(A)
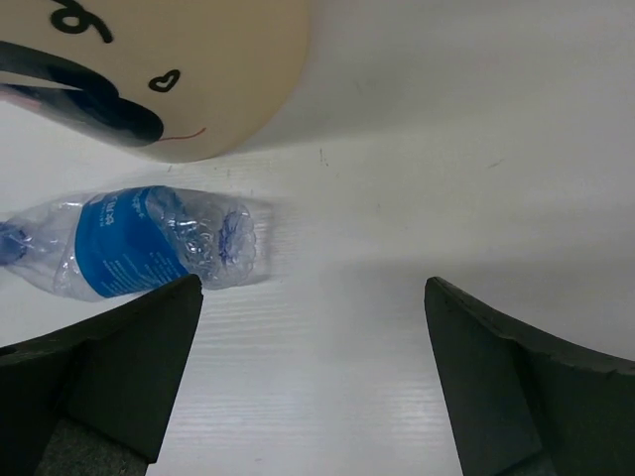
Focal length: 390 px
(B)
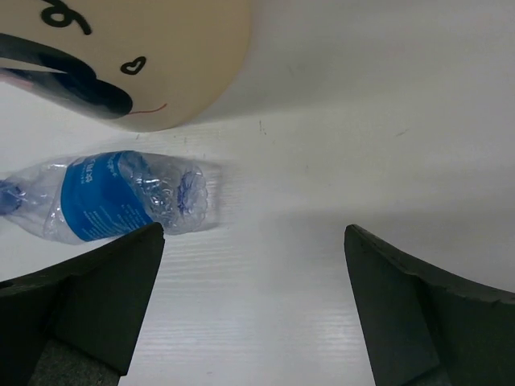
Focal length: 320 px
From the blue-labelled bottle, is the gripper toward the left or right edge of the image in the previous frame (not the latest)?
right
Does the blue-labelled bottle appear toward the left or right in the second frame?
left
